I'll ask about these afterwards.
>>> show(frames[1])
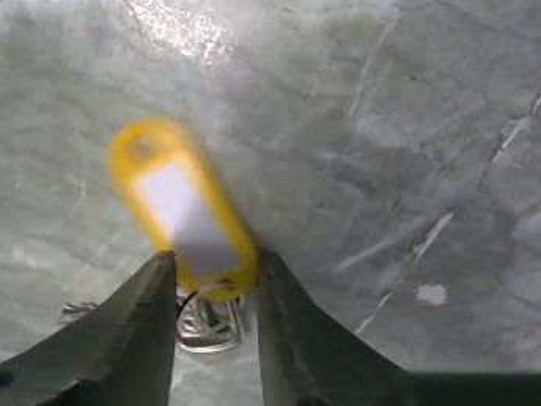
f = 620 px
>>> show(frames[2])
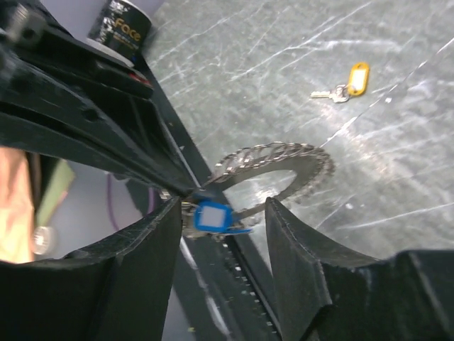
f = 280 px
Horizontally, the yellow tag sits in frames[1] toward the left.
